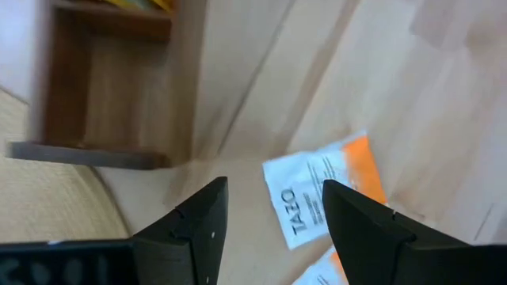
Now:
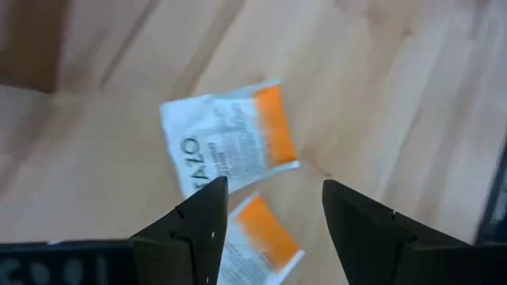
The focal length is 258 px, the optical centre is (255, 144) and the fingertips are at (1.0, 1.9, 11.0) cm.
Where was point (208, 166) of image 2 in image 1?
[303, 212]
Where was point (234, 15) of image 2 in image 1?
[323, 71]
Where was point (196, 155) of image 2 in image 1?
[293, 203]
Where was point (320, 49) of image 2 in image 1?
[410, 91]
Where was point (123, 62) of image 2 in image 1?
[233, 131]
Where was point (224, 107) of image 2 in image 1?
[316, 161]
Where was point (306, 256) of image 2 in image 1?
out of view
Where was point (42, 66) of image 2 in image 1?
[183, 145]
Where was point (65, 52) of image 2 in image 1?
[194, 129]
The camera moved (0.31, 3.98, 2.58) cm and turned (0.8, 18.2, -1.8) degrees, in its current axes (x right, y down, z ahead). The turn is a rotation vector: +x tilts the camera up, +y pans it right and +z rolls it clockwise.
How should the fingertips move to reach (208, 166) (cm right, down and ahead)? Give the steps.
Same point in image 1: (303, 212)
Lens distortion: small
With the camera's turn undone = (303, 212) rotated by (-0.8, -18.2, 1.8) degrees = (218, 216)
Disparity in y = 216 - 166 = 50 px
Pixels from centre = 216 - 144 = 72 px
Depth = (focal length * move down - pixels from centre * move ahead) / disparity = (258 * 3.98 - 72 * 2.58) / 50 = (1026.84 - 185.76) / 50 = 841.08 / 50 = 16.8 cm
Right of the camera = (x - centre x) * depth / focal length = (208 - 255) * 16.8 / 258 = -3.1 cm
Down from the camera = (y - centre y) * depth / focal length = (166 - 144) * 16.8 / 258 = 1.4 cm
Offset = (right, down, depth) - fingertips = (-3.1, 1.4, 16.8) - (1.0, 1.9, 11.0) = (-4.1, -0.5, 5.8) cm
Would closing now pinch that exact spot? no
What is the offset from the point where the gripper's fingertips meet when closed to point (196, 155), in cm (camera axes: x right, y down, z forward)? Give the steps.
Same point in image 1: (293, 203)
Lens distortion: small
With the camera's turn undone = (293, 203) rotated by (-0.8, -18.2, 1.8) degrees = (208, 207)
Disparity in y = 207 - 155 = 52 px
Pixels from centre = 207 - 144 = 63 px
Depth = (focal length * move down - pixels from centre * move ahead) / disparity = (258 * 3.98 - 63 * 2.58) / 52 = (1026.84 - 162.54) / 52 = 864.3 / 52 = 16.6 cm
Right of the camera = (x - centre x) * depth / focal length = (196 - 255) * 16.6 / 258 = -3.8 cm
Down from the camera = (y - centre y) * depth / focal length = (155 - 144) * 16.6 / 258 = 0.7 cm
Offset = (right, down, depth) - fingertips = (-3.8, 0.7, 16.6) - (1.0, 1.9, 11.0) = (-4.8, -1.2, 5.6) cm
Would closing now pinch that exact spot? no
